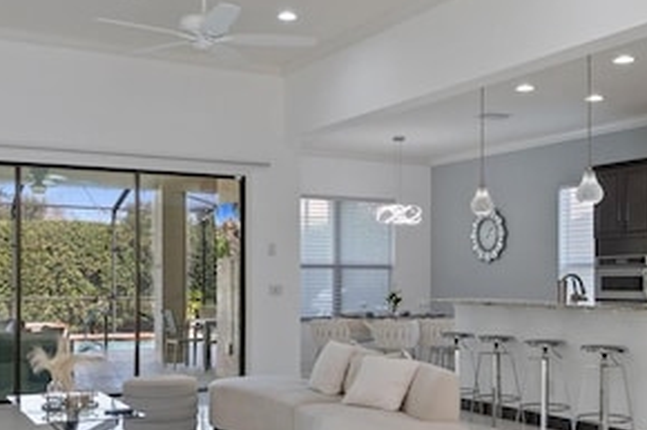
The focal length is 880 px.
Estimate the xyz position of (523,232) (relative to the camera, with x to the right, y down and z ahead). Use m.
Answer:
(2.70, 0.25, 11.77)

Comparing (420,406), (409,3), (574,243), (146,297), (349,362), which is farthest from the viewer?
(574,243)

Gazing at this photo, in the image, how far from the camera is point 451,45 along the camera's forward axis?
7.20 metres

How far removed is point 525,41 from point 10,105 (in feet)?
16.3

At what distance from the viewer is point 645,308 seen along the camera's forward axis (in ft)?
21.9

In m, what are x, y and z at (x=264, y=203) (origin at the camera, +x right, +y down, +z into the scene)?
(-0.65, -0.11, 9.85)

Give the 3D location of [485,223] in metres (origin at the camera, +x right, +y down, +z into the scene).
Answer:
(2.32, 0.14, 12.52)

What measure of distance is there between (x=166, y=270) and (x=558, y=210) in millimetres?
5046

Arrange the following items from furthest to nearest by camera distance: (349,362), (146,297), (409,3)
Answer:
(146,297), (409,3), (349,362)

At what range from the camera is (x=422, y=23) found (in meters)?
7.63

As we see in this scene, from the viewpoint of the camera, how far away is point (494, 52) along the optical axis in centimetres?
668

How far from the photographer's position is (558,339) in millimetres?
7410

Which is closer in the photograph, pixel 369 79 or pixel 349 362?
pixel 349 362

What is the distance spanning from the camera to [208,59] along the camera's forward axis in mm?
9363

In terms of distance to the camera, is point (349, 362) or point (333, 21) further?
point (333, 21)

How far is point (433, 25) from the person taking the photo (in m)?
7.48

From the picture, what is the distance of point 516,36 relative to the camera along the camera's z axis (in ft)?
21.2

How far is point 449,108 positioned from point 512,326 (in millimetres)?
2772

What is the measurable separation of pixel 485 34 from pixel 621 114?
3761 millimetres

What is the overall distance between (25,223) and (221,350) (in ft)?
8.14

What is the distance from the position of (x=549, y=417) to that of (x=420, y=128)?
4.51m

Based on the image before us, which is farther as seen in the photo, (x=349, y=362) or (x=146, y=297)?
(x=146, y=297)

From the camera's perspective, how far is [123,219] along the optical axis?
30.6 feet
